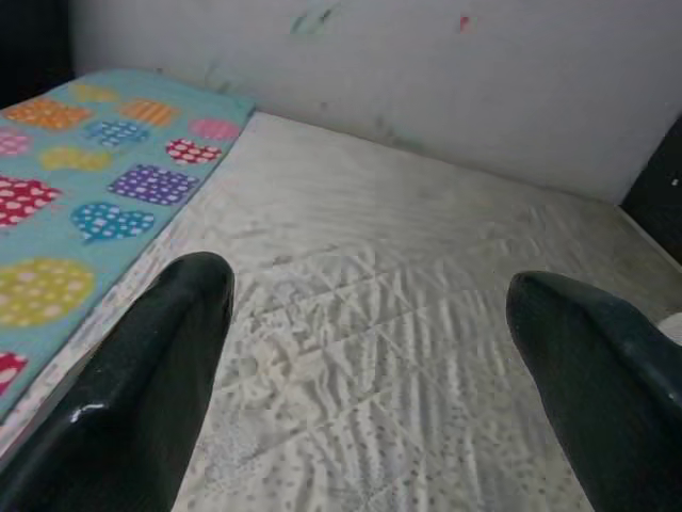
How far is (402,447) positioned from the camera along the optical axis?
0.490 m

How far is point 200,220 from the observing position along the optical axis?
29.65 inches

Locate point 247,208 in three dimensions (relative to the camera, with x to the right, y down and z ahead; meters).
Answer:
(-0.184, -0.095, 0.819)

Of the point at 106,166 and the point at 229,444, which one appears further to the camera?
the point at 106,166

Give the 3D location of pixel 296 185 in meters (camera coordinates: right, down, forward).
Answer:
(-0.106, -0.161, 0.943)

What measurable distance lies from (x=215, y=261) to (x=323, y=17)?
1250 mm

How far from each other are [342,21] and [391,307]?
865 mm

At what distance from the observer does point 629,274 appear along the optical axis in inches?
39.28

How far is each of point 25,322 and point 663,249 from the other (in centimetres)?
139.4

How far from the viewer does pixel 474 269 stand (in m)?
0.843

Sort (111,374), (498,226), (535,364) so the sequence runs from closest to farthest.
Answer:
(111,374)
(535,364)
(498,226)

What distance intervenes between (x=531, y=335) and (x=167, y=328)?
7.1 centimetres

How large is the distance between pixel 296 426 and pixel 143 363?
17.87 inches

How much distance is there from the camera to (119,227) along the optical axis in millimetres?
679

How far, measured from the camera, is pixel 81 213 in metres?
0.683

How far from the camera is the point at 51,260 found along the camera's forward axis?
0.587m

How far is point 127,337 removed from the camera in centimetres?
6.6

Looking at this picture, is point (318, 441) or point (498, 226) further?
point (498, 226)

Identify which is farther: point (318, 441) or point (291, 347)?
point (291, 347)

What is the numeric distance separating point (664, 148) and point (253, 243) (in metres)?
1.202

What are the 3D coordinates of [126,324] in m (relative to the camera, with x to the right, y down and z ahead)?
(-0.035, 0.010, 0.069)

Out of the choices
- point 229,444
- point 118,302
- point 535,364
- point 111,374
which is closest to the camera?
point 111,374

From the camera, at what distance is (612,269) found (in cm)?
99.6
